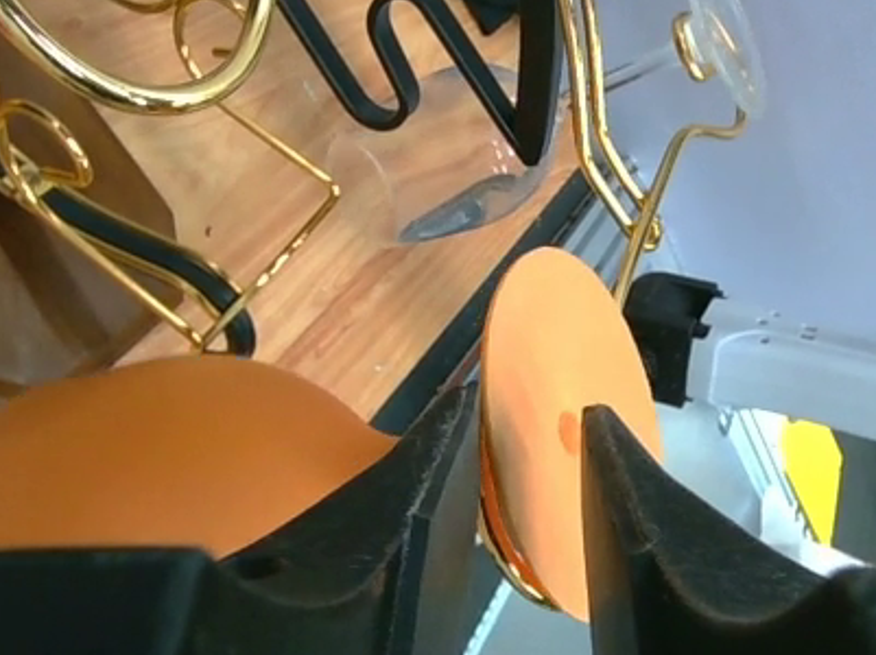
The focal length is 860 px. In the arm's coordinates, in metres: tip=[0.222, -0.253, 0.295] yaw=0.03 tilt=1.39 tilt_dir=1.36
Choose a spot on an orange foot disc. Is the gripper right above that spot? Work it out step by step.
Orange foot disc: pixel (549, 380)
Spot straight below the gripper: (518, 405)
Gap right in the picture ~ 0.011 m
Gap up in the picture ~ 0.008 m
Picture right, in the arm's axes = (cos(yaw), sin(yaw)) = (cos(0.03), sin(0.03)) = (1.000, 0.030)
Picture up, in the arm's axes = (-sin(yaw), cos(yaw)) = (-0.030, 1.000)
Move = gap right * picture right + gap up * picture up = 0.011 * (1.000, 0.030) + 0.008 * (-0.030, 1.000) = (0.011, 0.008) m
Target = tip + move = (0.222, -0.253) + (0.011, 0.008) = (0.233, -0.245) m
Distance to move = sqrt(0.011**2 + 0.008**2) = 0.014 m
Lined up (within 0.02 m)? 0.014 < 0.02, so yes
